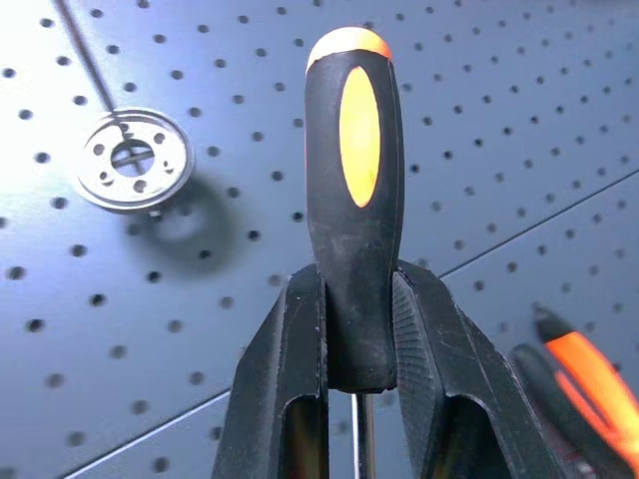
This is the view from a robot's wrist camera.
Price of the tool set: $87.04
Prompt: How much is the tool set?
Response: The tool set costs $87.04.

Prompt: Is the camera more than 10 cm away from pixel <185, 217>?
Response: Yes.

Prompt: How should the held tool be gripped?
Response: Firmly, by its handle.

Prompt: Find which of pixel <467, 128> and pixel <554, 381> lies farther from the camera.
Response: Pixel <467, 128>.

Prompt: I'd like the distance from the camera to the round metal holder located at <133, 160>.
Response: 18.0 cm.

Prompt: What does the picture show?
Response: A black gripper holds a tool with a black and orange handle in front of a pegboard with a round metal piece and another orange and black tool.

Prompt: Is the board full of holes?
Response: Yes, it's a pegboard.

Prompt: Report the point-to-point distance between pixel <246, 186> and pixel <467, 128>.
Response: 14.2 cm.

